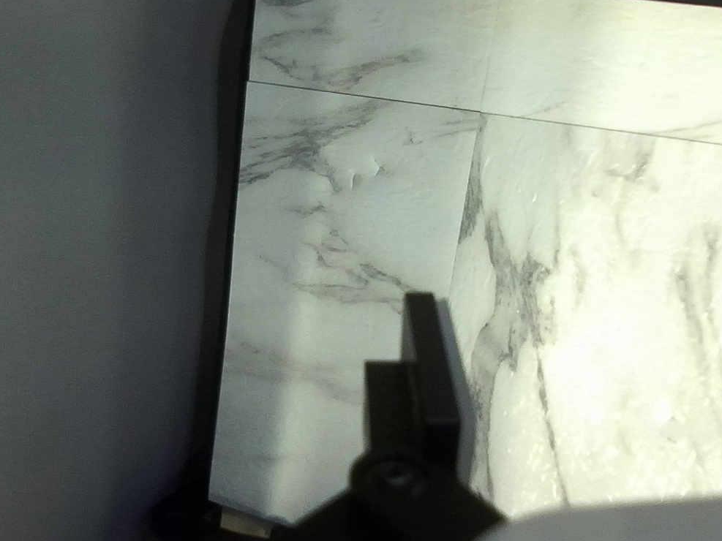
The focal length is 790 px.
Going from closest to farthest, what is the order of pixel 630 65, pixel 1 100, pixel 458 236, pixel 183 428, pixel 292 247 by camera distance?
1. pixel 1 100
2. pixel 630 65
3. pixel 458 236
4. pixel 292 247
5. pixel 183 428

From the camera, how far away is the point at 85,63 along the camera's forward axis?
16.73 inches

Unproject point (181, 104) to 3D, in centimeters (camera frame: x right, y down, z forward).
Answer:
(-11.3, -10.4, 50.4)

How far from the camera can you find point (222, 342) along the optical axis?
567mm

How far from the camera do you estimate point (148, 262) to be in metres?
0.507

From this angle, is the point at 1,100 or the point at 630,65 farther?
the point at 630,65

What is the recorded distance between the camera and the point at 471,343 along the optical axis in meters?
0.501

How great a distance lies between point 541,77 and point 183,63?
21.6 cm

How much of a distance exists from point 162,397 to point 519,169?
0.289m

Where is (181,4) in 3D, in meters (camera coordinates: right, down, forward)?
(-0.109, -0.159, 0.486)

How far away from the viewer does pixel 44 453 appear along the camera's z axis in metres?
0.455

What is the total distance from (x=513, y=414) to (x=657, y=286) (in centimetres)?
11.7

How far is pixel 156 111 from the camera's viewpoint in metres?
0.486

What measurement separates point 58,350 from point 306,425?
0.598ft

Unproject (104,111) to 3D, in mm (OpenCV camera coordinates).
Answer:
(-143, -88, 444)

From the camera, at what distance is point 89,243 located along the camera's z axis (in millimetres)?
454

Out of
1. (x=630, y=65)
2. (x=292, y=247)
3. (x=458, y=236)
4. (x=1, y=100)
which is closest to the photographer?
(x=1, y=100)

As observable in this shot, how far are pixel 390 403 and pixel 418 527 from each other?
0.031m

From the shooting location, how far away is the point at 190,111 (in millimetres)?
515

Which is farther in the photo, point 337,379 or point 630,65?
point 337,379

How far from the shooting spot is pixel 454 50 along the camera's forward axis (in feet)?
1.567

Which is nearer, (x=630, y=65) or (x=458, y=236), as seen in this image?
(x=630, y=65)

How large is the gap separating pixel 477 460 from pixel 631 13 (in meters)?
0.280
